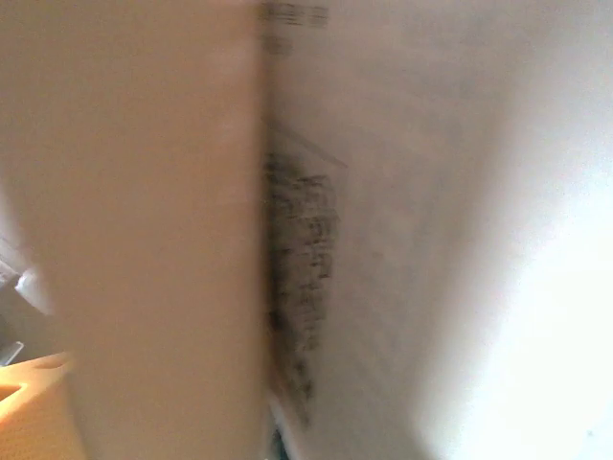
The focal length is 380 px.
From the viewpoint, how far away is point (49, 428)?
0.233 feet
